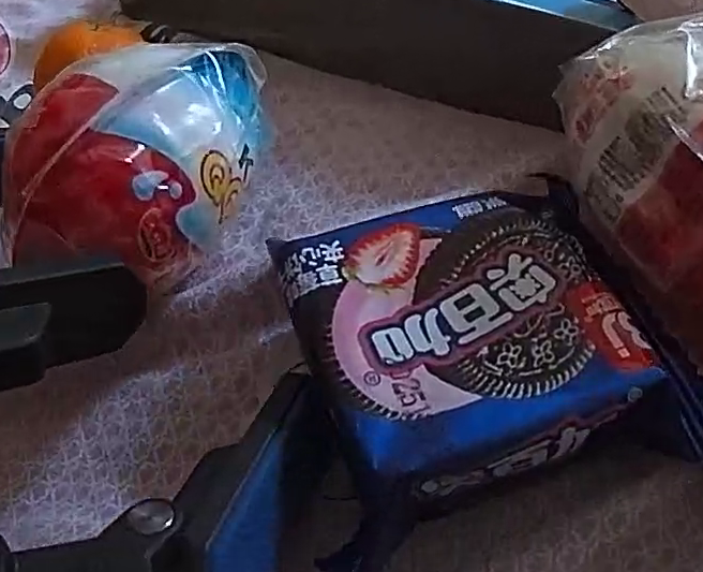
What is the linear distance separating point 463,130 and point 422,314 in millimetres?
80

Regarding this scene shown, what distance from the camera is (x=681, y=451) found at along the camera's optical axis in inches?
4.07

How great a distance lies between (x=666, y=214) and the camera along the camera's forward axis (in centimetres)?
10.4

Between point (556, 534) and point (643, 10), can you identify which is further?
point (643, 10)

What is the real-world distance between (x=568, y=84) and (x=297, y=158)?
0.08 meters

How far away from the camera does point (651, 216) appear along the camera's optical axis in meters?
0.11

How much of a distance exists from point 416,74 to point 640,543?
137 millimetres

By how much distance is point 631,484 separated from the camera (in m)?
0.11

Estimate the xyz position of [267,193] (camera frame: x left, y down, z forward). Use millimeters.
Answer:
(21, -22, 163)

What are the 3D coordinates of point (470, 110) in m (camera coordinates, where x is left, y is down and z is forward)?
(-0.033, -0.049, 0.178)

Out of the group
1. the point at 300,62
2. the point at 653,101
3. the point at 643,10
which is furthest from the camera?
the point at 300,62

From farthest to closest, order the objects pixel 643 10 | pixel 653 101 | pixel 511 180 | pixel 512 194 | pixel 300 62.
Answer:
1. pixel 300 62
2. pixel 643 10
3. pixel 511 180
4. pixel 512 194
5. pixel 653 101

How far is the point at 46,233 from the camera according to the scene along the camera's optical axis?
0.374 ft

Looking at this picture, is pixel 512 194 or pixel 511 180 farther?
pixel 511 180

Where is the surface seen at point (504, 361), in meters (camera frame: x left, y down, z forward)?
(-0.024, 0.012, 0.102)

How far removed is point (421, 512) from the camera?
0.10m

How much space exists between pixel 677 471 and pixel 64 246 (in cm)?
12.0

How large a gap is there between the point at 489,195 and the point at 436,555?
68mm

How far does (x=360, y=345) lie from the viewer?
10.6 centimetres

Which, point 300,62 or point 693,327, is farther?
point 300,62

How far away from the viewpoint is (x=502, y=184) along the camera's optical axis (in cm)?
14.5

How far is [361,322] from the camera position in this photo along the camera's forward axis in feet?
0.36

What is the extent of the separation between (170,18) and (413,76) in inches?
4.30
